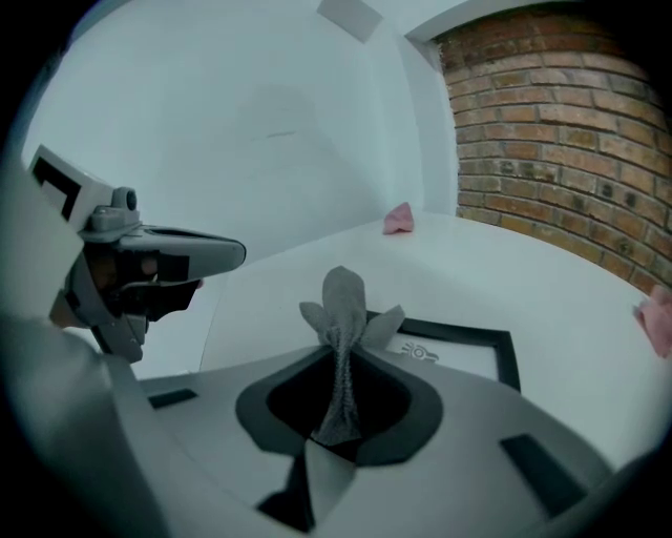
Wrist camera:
pixel of the cloth: (341, 313)
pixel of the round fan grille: round fan grille not visible
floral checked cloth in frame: no
